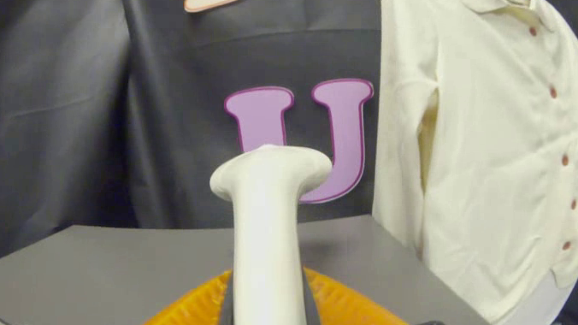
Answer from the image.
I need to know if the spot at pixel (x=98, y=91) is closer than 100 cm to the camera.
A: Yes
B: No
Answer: A: Yes
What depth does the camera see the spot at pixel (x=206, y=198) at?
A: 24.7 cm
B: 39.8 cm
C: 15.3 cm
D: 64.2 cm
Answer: D: 64.2 cm
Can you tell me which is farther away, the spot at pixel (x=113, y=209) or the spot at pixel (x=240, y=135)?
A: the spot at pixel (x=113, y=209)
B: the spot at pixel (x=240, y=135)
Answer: B: the spot at pixel (x=240, y=135)
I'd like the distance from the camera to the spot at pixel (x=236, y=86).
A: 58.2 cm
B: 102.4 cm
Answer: A: 58.2 cm
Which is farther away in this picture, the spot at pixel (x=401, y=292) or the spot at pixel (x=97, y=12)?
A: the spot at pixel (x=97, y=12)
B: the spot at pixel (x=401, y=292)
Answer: A: the spot at pixel (x=97, y=12)
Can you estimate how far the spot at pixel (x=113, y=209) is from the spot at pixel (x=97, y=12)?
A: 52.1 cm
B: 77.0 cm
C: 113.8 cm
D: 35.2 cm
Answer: A: 52.1 cm
